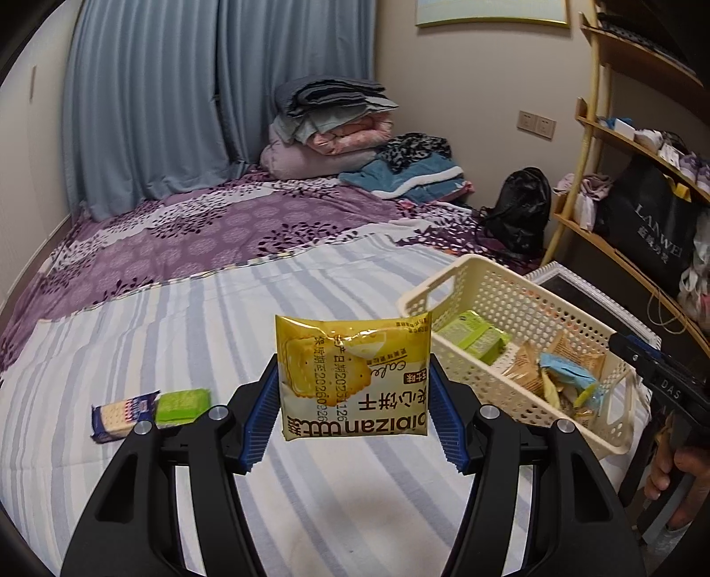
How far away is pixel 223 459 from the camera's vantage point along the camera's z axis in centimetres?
5.5

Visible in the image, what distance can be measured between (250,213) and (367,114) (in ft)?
2.530

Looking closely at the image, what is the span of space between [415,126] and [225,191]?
1.070 m

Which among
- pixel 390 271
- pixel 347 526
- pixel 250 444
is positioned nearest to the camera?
pixel 250 444

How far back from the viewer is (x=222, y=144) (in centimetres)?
111.5

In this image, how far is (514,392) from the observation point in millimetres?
184

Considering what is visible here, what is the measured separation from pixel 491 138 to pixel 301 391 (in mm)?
1290

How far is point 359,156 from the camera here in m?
1.259

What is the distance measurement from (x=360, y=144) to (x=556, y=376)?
1297 millimetres

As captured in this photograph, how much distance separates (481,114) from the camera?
37.23 inches

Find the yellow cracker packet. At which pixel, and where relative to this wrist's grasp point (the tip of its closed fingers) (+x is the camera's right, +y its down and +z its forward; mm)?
[353, 377], offset (1, -4, -36)

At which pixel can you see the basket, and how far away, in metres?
[484,270], 0.360 metres

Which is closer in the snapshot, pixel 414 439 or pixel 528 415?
pixel 528 415

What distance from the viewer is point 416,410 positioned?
0.314 ft

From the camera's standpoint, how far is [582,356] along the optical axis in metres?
0.248

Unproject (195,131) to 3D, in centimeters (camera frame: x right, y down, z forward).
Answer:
(-78.2, -79.6, 102.2)

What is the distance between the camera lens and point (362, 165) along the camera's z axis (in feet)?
4.232

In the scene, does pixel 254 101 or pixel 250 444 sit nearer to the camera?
pixel 250 444

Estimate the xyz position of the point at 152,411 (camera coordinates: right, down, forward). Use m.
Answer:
(-0.229, 0.138, 0.229)
